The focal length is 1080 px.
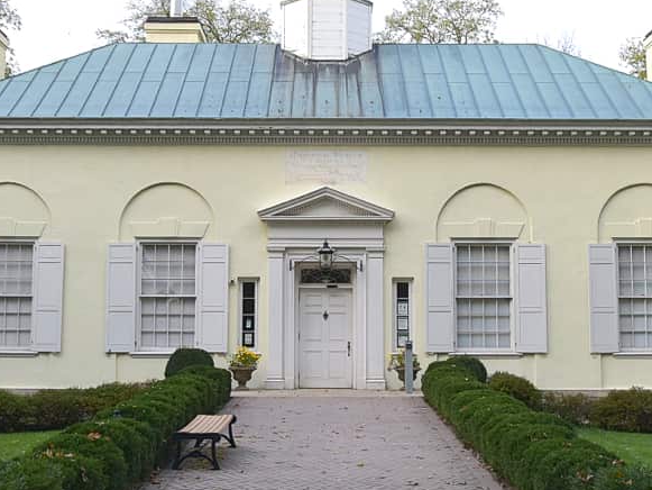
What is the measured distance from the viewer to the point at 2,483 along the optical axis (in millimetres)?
7558

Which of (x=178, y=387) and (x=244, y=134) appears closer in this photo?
(x=178, y=387)

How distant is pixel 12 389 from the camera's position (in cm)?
2013

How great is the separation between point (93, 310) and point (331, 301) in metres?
4.49

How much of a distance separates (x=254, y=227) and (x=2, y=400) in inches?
243

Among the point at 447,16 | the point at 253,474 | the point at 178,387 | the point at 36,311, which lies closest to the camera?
the point at 253,474

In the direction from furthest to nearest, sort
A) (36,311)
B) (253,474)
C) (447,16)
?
1. (447,16)
2. (36,311)
3. (253,474)

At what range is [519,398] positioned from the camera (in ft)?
54.4

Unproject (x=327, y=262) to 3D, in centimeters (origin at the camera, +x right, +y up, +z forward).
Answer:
(2, -32, 1997)

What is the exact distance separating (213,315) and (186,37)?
25.8ft

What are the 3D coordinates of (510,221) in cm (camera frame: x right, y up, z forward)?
(351, 44, 2055)

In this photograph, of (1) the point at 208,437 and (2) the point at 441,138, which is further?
(2) the point at 441,138

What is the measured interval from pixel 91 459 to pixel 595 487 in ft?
14.1

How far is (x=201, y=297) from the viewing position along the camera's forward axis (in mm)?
20315

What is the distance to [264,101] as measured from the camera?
2131 centimetres

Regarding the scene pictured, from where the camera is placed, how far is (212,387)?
53.9 feet

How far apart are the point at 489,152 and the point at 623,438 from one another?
23.4 ft

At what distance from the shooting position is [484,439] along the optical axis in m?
12.3

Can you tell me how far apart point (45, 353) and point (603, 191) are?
10981 mm

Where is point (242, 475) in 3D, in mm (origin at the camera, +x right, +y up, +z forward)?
(-909, -2520, 11912)

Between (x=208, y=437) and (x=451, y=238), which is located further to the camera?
(x=451, y=238)

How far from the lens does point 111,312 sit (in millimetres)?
20254

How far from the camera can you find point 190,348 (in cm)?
1977
